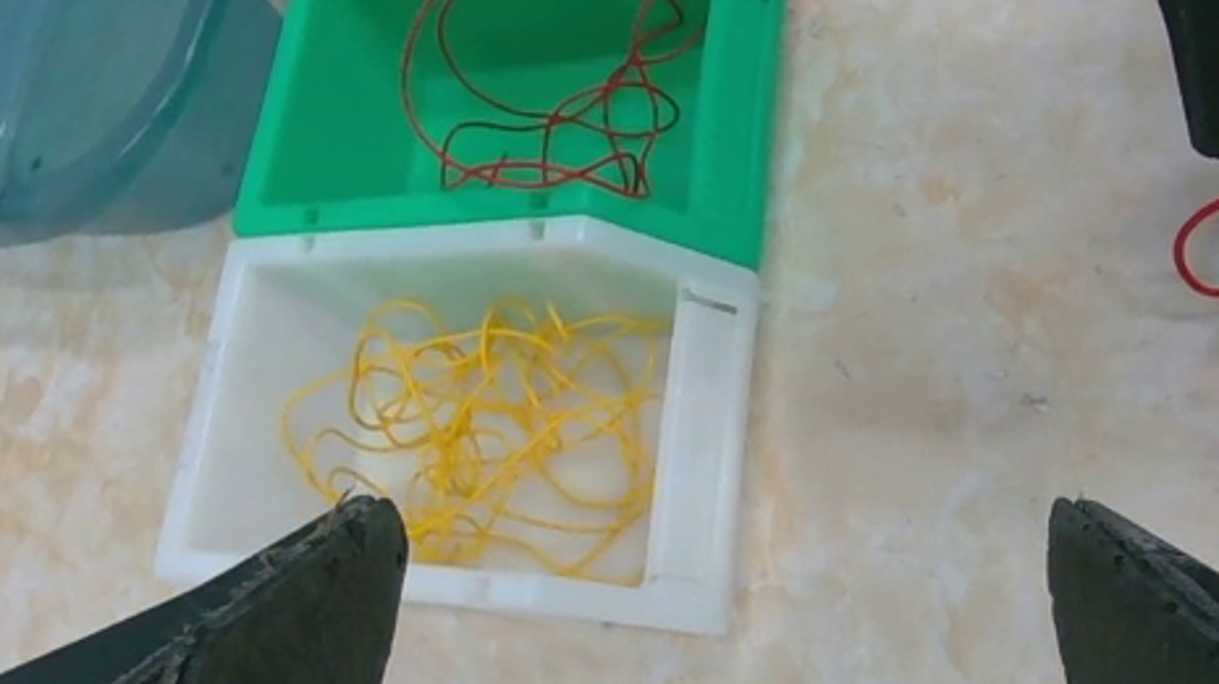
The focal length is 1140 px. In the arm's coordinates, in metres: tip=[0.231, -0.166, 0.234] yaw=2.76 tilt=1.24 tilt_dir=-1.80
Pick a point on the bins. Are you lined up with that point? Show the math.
Bins: pixel (714, 520)
Spot straight below the gripper: (1021, 675)
Error right in the image ≈ -0.083 m
Error up in the image ≈ 0.048 m
Image right, in the arm's axes = (cos(yaw), sin(yaw)) = (cos(2.76), sin(2.76)) = (-0.928, 0.372)
Image up, in the arm's axes = (-sin(yaw), cos(yaw)) = (-0.372, -0.928)
Move = error right × image right + error up × image up = -0.083 × (-0.928, 0.372) + 0.048 × (-0.372, -0.928) = (0.059, -0.075) m
Target = tip + move = (0.231, -0.166) + (0.059, -0.075) = (0.290, -0.241) m
Distance to move = √(0.059² + (-0.075)²) = 0.095 m
Lined up (within 0.02 m)? 0.095 ≥ 0.02, so no
